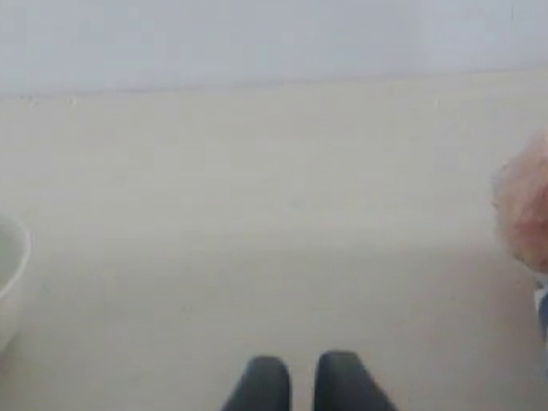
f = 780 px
**Work out how far the surface at (315, 129) is from the surface at (391, 80). Roughly is fine.**
106 millimeters

**Give the depth of the surface at (288, 45) relative to the camera. Roughly is fine.**
666 millimeters

**Which is further into the scene, the surface at (269, 208) or the surface at (226, 351)?**
the surface at (269, 208)

**What's the z-distance of the surface at (294, 275) from the camera? Roughly is fine.**
452 millimeters

**So how far is the surface at (226, 351) from the surface at (294, 275)? Roughly is fine.**
72 millimeters

**Figure out whether the surface at (391, 80) or the surface at (234, 235) is nearer the camera.**
the surface at (234, 235)

**the depth at the surface at (315, 129)? Roughly is fine.**
611 millimeters

**Distance from the surface at (234, 235) to the surface at (269, 208)? Roughly is fine.**
36 millimeters

